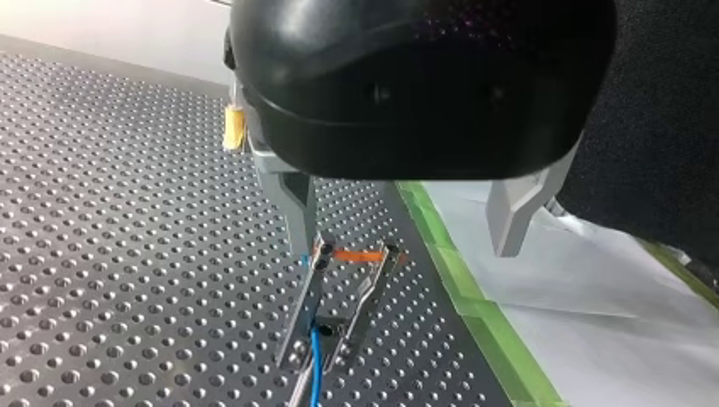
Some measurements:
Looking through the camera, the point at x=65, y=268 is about 35.9 cm away.
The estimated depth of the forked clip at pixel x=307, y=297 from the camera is 19.0 cm.
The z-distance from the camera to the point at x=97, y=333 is 32.1 cm.
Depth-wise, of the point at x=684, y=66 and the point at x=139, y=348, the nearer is the point at x=139, y=348.
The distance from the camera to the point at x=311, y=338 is 20.1 cm.
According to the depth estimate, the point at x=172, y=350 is 32.8 cm from the camera.
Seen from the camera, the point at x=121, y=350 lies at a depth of 31.7 cm.
